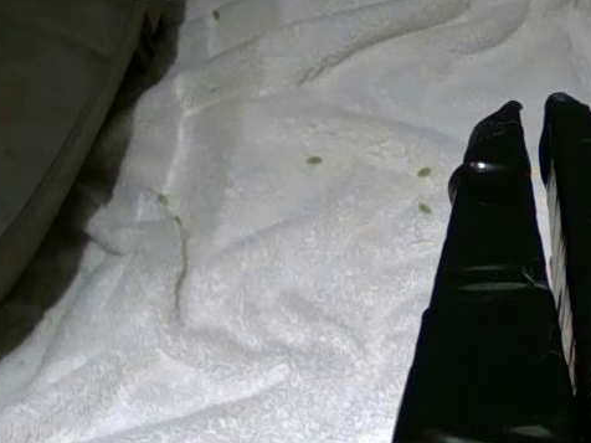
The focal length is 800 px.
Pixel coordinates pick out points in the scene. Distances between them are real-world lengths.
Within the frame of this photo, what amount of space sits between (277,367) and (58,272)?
13.1 cm

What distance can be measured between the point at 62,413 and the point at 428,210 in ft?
0.61

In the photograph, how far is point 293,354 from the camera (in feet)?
1.22

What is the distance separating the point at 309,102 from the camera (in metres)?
0.48

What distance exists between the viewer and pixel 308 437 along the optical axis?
1.134ft

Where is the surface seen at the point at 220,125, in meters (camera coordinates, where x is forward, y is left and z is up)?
(0.481, 0.041, 0.055)

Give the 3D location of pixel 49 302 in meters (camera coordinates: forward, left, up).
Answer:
(0.423, 0.113, -0.037)

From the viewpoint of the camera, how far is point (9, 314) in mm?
421

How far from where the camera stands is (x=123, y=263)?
1.366 feet

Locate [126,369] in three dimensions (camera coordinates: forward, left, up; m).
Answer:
(0.384, 0.071, -0.064)

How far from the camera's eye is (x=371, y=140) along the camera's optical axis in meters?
0.45

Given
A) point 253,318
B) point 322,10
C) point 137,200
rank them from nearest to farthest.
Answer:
point 253,318 < point 137,200 < point 322,10

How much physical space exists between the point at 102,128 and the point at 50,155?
0.10 meters

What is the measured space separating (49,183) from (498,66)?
26.1 centimetres

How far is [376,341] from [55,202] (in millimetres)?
164

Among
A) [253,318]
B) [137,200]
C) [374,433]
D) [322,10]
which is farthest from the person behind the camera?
[322,10]

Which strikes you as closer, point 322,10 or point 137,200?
point 137,200

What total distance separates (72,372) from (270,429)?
0.307ft

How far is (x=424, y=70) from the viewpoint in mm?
492

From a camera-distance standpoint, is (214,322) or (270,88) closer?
(214,322)

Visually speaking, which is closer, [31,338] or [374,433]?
[374,433]

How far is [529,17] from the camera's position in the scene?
0.51 m

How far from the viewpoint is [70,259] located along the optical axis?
0.44m
